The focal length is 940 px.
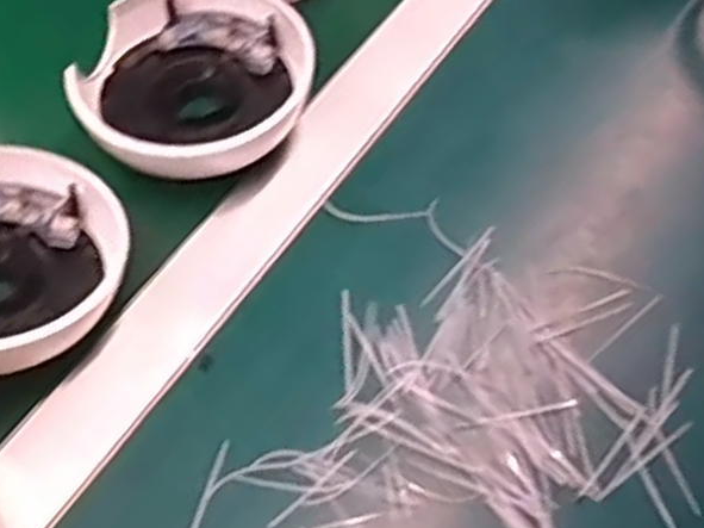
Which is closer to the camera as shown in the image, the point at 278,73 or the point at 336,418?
the point at 336,418

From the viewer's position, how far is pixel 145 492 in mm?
380

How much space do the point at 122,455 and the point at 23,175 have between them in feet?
0.482

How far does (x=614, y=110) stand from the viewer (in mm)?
506

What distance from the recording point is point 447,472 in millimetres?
387

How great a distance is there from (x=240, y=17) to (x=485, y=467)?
26.4 cm

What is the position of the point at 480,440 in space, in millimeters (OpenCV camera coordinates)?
(54, 73, 394)

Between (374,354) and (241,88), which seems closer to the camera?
(374,354)

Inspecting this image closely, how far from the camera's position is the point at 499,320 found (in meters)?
0.423

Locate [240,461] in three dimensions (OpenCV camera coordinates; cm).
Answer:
(-4.6, 8.1, 38.8)

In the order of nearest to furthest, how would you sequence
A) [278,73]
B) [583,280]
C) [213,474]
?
[213,474] → [583,280] → [278,73]

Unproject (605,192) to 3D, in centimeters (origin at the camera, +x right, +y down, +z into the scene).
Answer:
(12.6, -3.5, 46.8)

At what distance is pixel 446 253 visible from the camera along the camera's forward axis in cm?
44.6

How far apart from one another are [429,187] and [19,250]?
0.194 meters

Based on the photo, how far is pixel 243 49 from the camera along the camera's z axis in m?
0.483

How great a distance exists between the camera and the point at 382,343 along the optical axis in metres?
0.416

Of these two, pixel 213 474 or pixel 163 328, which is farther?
pixel 163 328

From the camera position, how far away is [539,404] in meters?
0.403

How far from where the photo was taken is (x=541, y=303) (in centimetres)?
42.9

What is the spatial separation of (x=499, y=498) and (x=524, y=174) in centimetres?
16.8

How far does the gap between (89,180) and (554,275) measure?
22.0cm

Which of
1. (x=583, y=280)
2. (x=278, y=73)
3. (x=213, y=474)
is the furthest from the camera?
(x=278, y=73)

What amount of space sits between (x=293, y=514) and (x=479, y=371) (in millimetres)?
100
